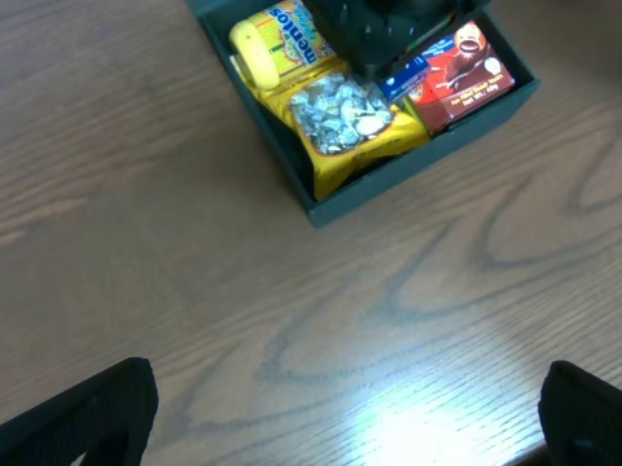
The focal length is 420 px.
What's the distance to the red Hello Panda box at (x=468, y=78) from the camera position, in inches? Format: JSON
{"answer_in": 12.3}
Horizontally speaking, is the red Hello Panda box at (x=468, y=78) right of the tool tip? Format: JSON
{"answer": true}
From what the wrist cam shows, up or down to be dead-on the red Hello Panda box at (x=468, y=78)? Format: JSON
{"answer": "up"}
